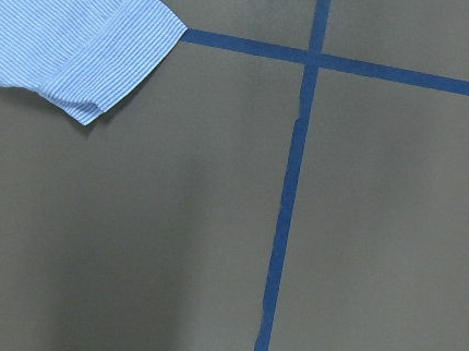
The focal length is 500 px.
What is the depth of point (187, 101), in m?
0.357
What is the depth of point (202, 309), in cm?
35.7
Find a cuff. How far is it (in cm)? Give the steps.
Pixel: (140, 34)
Edge pixels: (65, 111), (165, 6)
Size in the image = sqrt((165 - 65)**2 + (111 - 6)**2) = 145 px
True size ~ 10.2 cm
Depth = focal length * true size / size in the image = 500 * 10.2 / 145 = 35.2 cm
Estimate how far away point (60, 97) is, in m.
0.345
